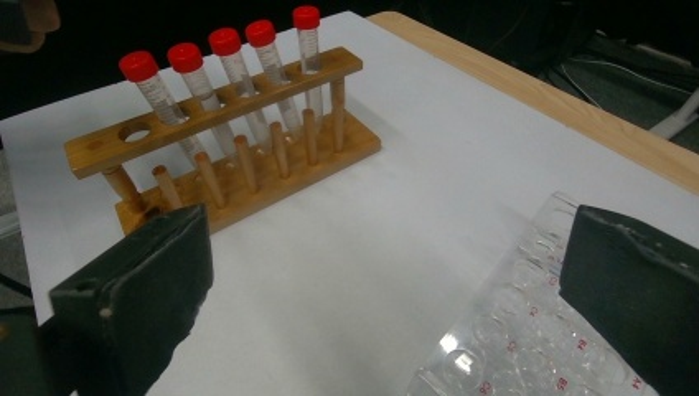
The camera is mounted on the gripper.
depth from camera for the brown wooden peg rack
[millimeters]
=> 314
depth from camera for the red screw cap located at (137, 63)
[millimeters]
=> 228
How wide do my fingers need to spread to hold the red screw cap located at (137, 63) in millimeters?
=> 22
